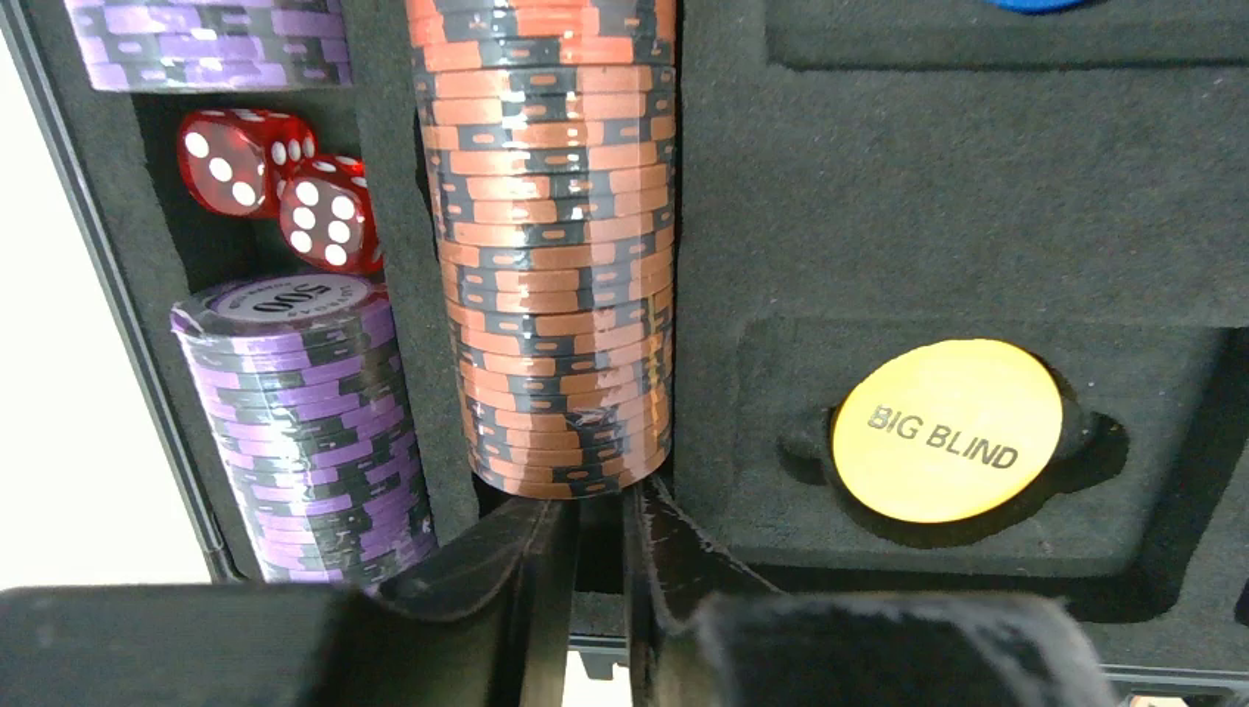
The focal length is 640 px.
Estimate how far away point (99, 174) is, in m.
0.111
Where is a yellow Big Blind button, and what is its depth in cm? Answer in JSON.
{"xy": [947, 426], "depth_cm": 13.6}
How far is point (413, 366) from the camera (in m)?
0.120
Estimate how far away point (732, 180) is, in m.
0.101
